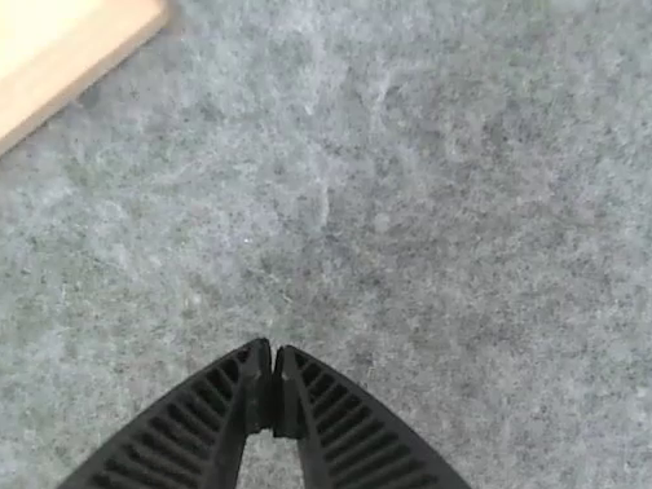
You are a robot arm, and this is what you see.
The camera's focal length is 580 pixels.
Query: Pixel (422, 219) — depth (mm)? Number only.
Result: 156
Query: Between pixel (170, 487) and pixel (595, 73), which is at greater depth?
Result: pixel (595, 73)
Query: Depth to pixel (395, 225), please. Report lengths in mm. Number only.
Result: 155
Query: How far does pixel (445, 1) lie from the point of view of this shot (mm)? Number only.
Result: 155
